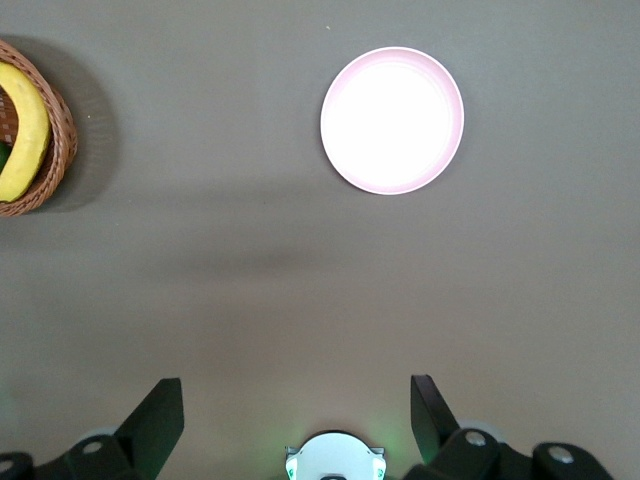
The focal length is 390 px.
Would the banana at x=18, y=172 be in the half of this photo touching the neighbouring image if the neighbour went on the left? yes
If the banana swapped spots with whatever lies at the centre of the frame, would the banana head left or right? right
